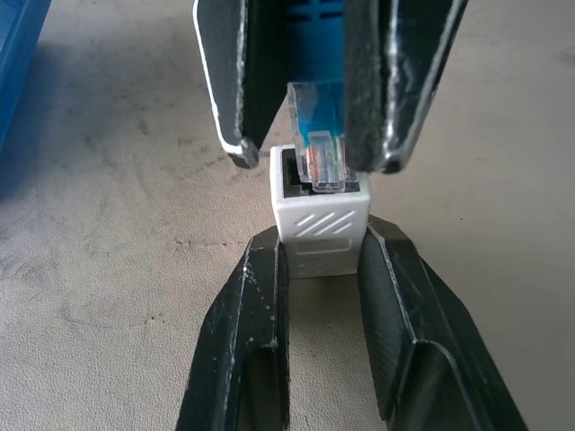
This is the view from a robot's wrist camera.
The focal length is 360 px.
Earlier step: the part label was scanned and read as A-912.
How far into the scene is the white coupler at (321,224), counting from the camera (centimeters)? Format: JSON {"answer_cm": 7.9}
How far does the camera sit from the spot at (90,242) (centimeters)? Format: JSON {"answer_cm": 10.9}
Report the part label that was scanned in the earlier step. A-912
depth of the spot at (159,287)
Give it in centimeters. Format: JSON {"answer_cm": 10.0}
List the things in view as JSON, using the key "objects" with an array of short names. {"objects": ["white coupler", "clear plug", "lower black gripper jaws", "upper black gripper jaws", "blue part behind the plug", "blue object at the upper left edge", "grey work surface"]}
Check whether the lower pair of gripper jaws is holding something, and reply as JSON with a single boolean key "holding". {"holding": true}
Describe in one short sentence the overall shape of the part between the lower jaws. It is a boxy, roughly rectangular block with an opening at the top.
